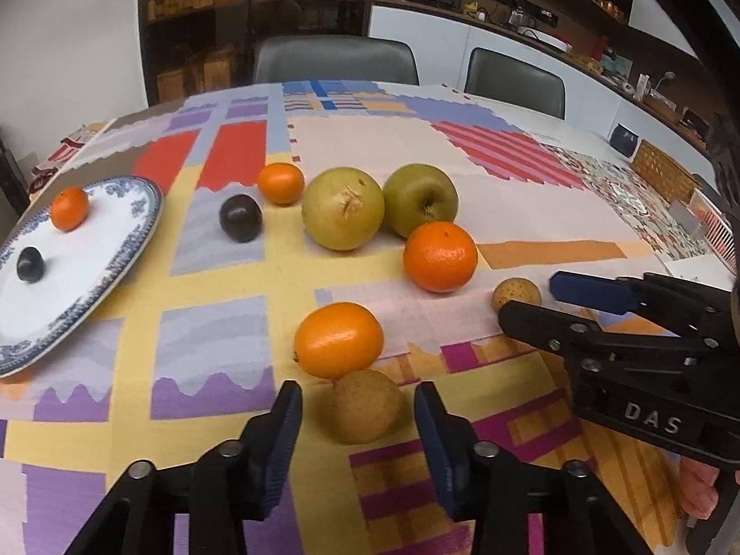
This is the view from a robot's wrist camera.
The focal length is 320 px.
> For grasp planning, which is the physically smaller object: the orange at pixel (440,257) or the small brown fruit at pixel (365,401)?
The small brown fruit
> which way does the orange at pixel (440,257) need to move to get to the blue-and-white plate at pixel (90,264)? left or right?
Left
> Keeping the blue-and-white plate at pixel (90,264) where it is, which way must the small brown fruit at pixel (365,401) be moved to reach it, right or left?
Left
